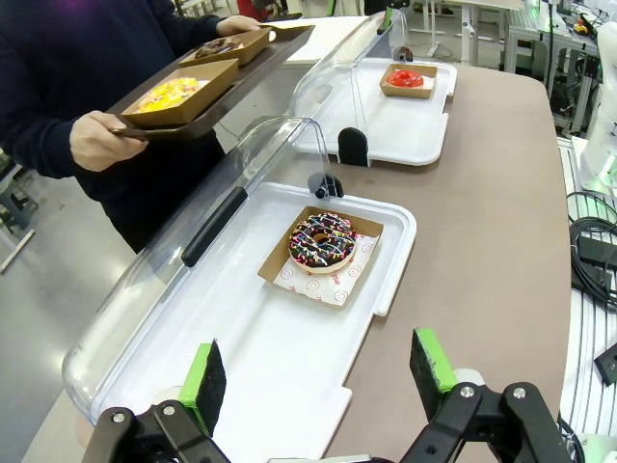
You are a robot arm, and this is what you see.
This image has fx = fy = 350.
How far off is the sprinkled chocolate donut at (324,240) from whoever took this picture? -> Around 19 in.
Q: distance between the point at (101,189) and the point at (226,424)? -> Approximately 19 in.
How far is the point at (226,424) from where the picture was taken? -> That's 14 in.
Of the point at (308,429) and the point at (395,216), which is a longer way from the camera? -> The point at (395,216).
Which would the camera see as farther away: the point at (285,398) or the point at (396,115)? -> The point at (396,115) is further away.
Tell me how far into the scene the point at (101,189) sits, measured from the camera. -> The point at (101,189) sits about 23 in away.
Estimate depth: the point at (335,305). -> Looks like 17 in.
